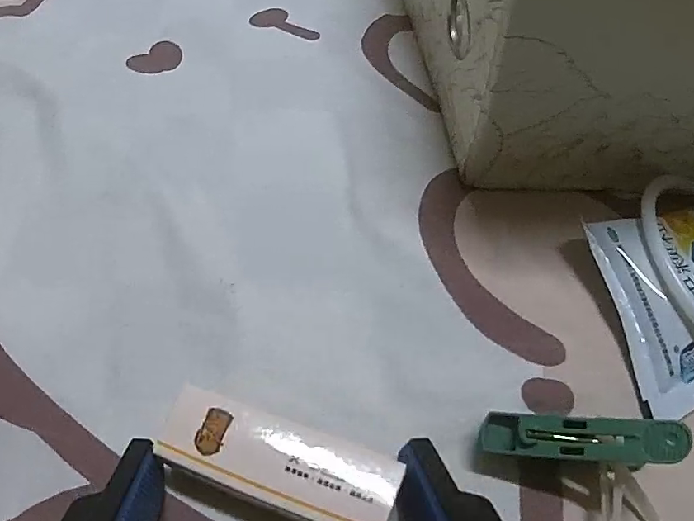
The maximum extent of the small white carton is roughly 5.6 cm.
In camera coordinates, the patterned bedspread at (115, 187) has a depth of 16.8 cm.
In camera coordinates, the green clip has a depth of 10.0 cm.
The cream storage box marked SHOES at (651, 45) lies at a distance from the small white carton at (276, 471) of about 15.0 cm.
